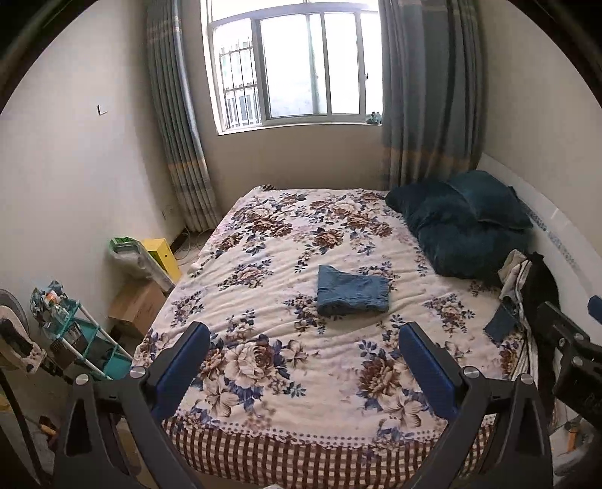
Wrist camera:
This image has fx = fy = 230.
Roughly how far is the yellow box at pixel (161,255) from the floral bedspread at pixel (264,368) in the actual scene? About 1.32 meters.
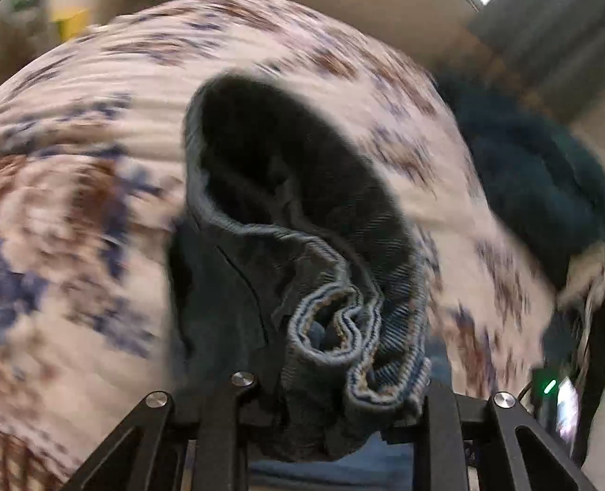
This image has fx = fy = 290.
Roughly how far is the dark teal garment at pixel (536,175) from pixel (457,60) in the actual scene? About 0.93 meters.
